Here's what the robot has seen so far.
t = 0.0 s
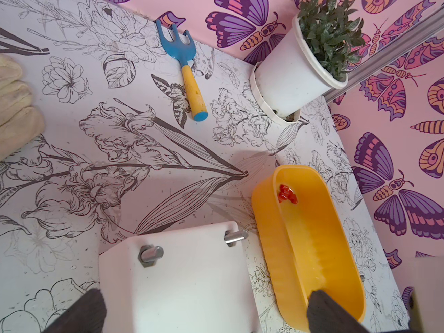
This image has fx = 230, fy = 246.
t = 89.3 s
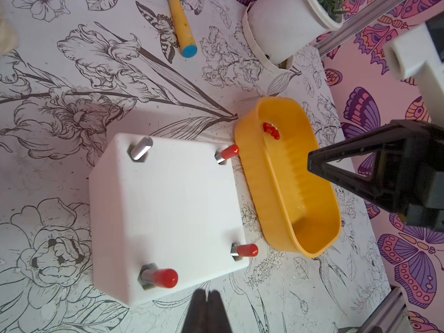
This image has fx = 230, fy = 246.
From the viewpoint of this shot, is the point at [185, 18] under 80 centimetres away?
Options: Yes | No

Yes

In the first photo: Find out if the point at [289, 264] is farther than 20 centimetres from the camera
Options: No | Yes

Yes

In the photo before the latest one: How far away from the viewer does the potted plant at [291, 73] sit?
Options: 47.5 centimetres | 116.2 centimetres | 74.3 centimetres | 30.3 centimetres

47.5 centimetres

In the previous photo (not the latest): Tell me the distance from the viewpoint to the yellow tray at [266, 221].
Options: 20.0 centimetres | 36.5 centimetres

36.5 centimetres

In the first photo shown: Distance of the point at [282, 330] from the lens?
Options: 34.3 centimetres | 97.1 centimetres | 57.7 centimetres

34.3 centimetres

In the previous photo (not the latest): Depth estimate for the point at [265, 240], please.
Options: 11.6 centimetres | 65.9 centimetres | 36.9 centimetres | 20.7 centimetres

36.9 centimetres

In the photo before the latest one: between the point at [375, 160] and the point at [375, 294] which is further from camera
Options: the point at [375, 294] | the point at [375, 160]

the point at [375, 160]

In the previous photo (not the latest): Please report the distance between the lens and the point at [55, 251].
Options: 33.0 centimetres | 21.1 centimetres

21.1 centimetres

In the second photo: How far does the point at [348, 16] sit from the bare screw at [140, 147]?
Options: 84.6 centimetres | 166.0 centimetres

84.6 centimetres

